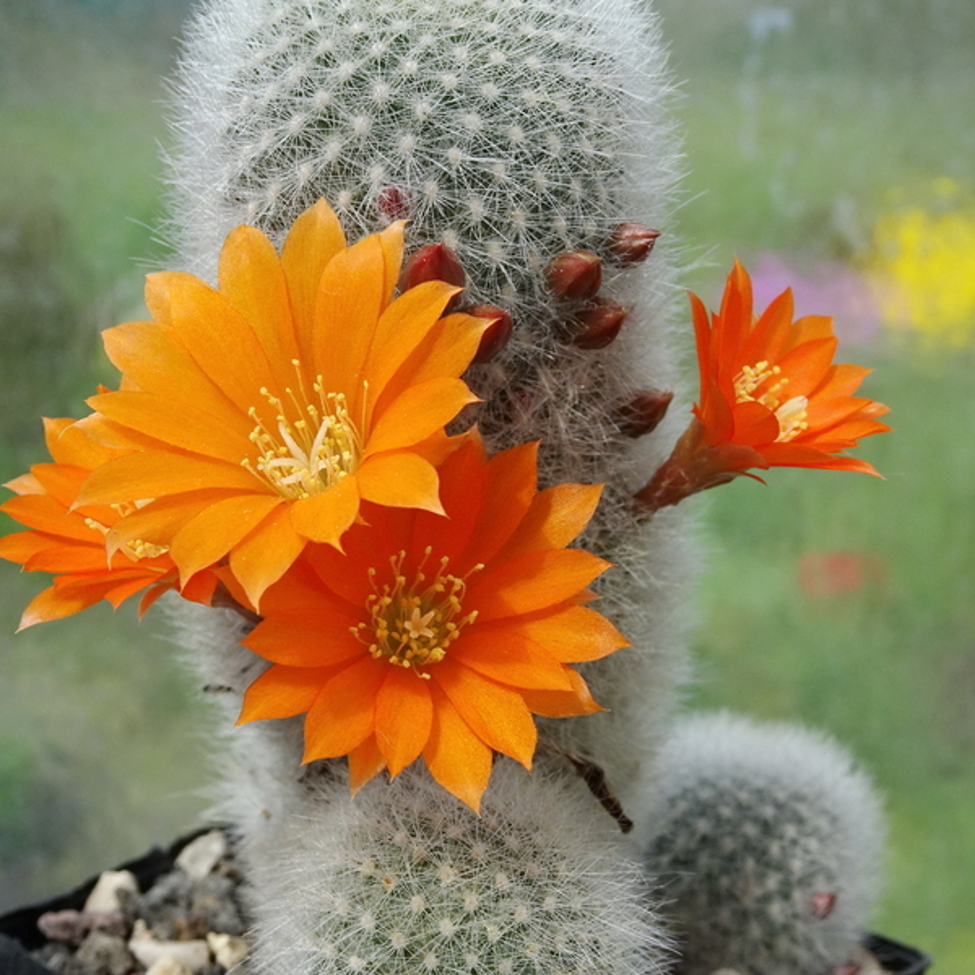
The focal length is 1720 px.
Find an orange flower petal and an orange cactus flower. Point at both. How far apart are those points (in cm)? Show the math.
Orange flower petal: pixel (163, 476), depth ≈ 16.0 cm
Orange cactus flower: pixel (278, 398), depth ≈ 16.8 cm
Gap across the image ≈ 1.2 cm
Depth gap = 16.8 - 16.0 = 0.8 cm
Distance = √(gap across the image² + depth gap²) = √(1.2² + 0.8²) = 1.4 cm
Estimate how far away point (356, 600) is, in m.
0.17
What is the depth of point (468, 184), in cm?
17.3
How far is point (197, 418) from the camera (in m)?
0.17
